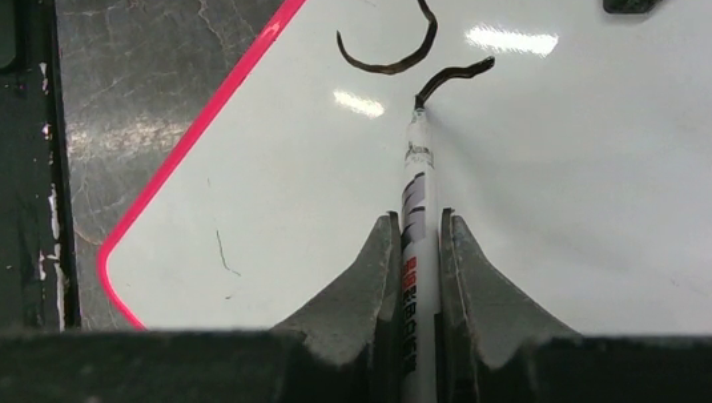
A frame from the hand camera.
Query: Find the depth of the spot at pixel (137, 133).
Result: Somewhere near 34.2 cm.
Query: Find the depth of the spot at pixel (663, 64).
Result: Somewhere near 15.2 cm.
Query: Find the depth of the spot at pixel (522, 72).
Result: Somewhere near 17.1 cm.
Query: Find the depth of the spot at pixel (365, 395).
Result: Somewhere near 4.9 cm.
